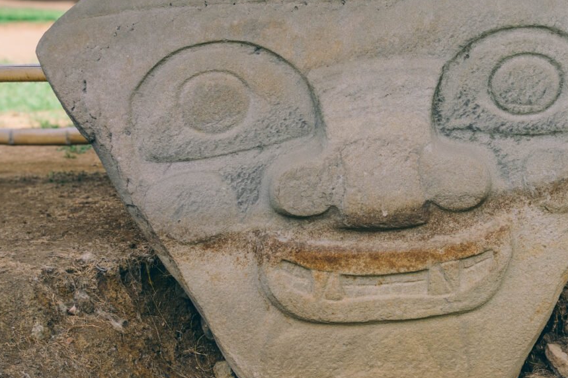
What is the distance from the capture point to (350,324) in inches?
151

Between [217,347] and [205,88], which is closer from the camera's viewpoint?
[205,88]

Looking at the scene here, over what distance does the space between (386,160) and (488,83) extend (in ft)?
1.51

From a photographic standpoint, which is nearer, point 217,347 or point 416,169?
point 416,169

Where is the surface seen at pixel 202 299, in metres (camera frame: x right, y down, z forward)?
(-0.28, 0.39, 3.86)

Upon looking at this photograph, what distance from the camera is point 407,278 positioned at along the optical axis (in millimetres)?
3772

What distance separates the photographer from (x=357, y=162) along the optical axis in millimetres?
3606

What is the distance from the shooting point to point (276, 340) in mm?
3877

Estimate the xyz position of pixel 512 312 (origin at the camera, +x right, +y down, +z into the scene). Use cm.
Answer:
(82, 44, 389)

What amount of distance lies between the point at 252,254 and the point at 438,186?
27.1 inches

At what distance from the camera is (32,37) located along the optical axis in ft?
33.3

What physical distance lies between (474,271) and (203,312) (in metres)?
0.97

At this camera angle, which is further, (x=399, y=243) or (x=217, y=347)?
(x=217, y=347)

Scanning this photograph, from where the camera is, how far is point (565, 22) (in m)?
3.66

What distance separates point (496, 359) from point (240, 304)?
0.96 m

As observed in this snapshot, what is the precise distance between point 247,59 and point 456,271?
1.02 metres

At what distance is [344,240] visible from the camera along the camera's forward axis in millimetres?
3732

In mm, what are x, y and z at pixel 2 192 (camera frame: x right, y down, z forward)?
(-1345, 16, 5312)

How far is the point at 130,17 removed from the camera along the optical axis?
11.8ft

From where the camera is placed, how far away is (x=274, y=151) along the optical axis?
147 inches

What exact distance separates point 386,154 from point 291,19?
1.79ft
